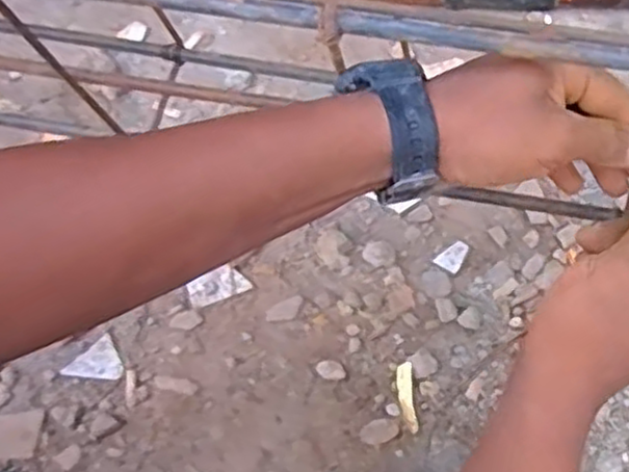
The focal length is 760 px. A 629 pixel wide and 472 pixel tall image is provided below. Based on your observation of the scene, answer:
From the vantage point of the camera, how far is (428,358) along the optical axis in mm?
670

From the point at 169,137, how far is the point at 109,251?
0.05m

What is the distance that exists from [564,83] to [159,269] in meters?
0.20

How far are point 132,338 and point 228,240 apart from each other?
1.278 ft

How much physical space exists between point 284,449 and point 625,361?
14.81 inches

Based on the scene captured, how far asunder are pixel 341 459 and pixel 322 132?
14.98 inches

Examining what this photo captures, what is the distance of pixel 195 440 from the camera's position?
67.6 cm

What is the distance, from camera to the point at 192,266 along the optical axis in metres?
0.36

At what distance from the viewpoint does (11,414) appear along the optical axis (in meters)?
0.71

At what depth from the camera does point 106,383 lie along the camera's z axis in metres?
0.71

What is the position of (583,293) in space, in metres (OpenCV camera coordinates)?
(0.131, 0.028, 0.349)

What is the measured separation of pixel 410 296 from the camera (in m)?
0.69

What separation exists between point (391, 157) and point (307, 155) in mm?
38

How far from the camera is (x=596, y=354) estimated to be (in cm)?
34.3

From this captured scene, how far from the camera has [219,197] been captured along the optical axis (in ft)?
1.11

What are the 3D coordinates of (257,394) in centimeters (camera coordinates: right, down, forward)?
(-4.2, 13.5, 68.2)

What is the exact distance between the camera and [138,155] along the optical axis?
33.2 centimetres

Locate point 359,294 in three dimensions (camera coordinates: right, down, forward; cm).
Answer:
(4.6, 5.3, 70.4)
